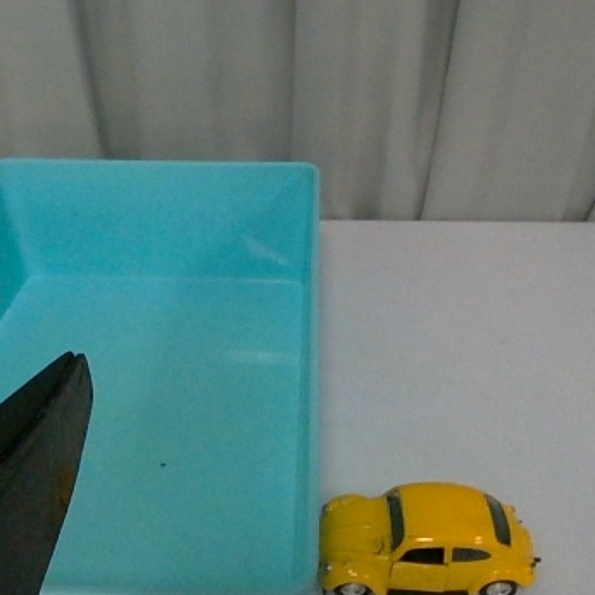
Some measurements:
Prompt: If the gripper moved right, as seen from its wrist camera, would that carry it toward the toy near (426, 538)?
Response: Yes.

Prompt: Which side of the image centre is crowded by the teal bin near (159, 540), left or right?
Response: Left.

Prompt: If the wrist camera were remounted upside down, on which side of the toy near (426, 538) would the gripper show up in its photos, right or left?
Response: Right.

